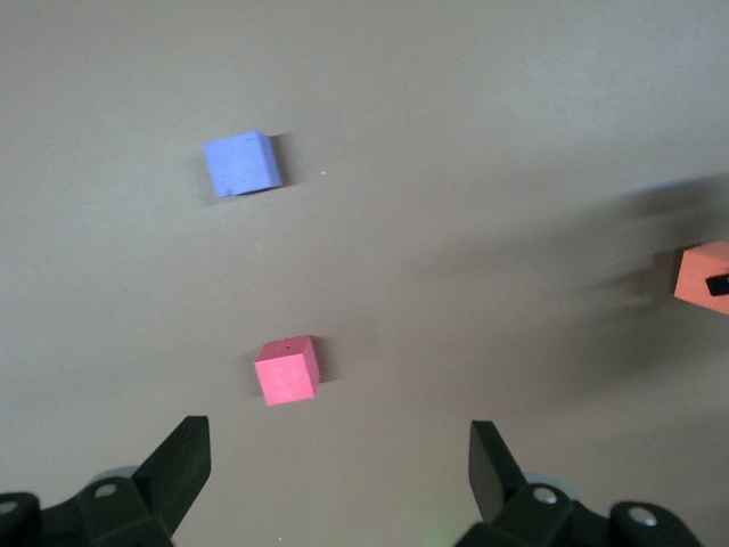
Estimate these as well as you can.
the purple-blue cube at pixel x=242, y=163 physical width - 0.073 m
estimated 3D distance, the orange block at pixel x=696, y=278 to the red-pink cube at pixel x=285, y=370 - 0.491 m
